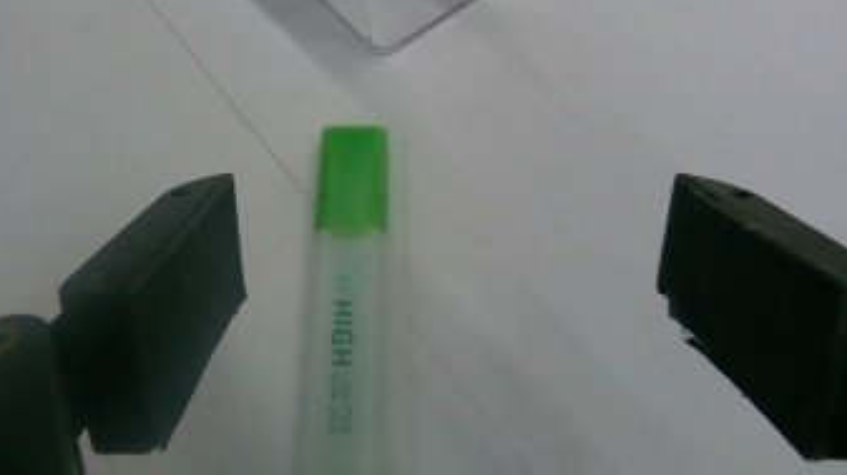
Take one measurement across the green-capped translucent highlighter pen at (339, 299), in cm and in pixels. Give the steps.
True span ~ 2.2 cm
Edge pixels: (309, 299), (382, 300)
Span in the image = sqrt((382 - 309)**2 + (300 - 299)**2) = 73 px
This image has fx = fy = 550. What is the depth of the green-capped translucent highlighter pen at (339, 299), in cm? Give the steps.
Distance from the camera = focal length * true span / span in the image = 550 * 2.2 / 73 = 16.6 cm
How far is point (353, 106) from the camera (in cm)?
21.2
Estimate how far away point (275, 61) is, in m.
0.223
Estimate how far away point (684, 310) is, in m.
0.090
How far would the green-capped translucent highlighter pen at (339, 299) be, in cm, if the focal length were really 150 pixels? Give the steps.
Distance from the camera = focal length * true span / span in the image = 150 * 2.2 / 73 = 4.5 cm
